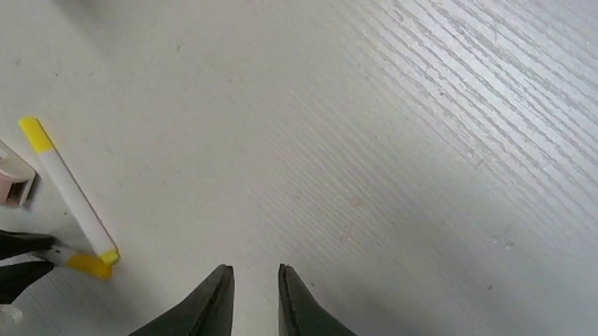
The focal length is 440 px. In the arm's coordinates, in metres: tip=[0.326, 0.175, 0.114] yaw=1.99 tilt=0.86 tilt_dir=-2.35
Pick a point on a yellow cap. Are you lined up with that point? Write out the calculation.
Yellow cap: pixel (34, 132)
Where the gripper would land, going straight down: (335, 240)
Offset right in the image ≈ -0.218 m
Offset up in the image ≈ 0.066 m
Image right, in the arm's axes = (cos(yaw), sin(yaw)) = (cos(1.99), sin(1.99)) = (-0.407, 0.913)
Image up, in the arm's axes = (-sin(yaw), cos(yaw)) = (-0.913, -0.407)
Move = offset right · image right + offset up · image up = -0.218 · (-0.407, 0.913) + 0.066 · (-0.913, -0.407) = (0.028, -0.226) m
Goal = tip + move = (0.326, 0.175) + (0.028, -0.226) = (0.354, -0.051) m
Distance to move = √(0.028² + (-0.226)²) = 0.228 m
Lined up (within 0.02 m)? 0.228 ≥ 0.02, so no
